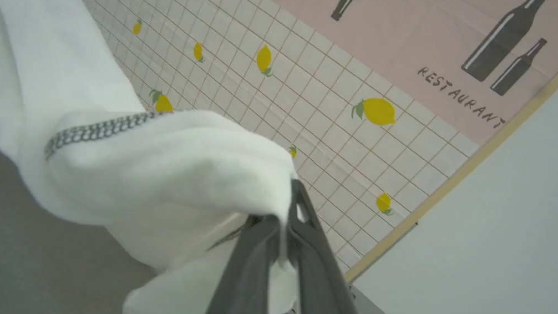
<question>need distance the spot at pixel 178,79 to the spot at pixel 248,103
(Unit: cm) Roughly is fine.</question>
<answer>It comes to 24 centimetres.</answer>
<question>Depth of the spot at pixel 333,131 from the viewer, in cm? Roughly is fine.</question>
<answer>It's 61 centimetres away.</answer>
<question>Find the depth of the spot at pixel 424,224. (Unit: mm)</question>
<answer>740 millimetres from the camera.</answer>
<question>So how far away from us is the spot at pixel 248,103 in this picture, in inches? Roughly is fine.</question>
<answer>About 27 inches.</answer>
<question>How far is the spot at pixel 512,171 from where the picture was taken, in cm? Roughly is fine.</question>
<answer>The camera is 64 centimetres from the spot at pixel 512,171.</answer>
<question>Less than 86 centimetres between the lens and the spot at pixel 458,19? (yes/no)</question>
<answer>yes</answer>
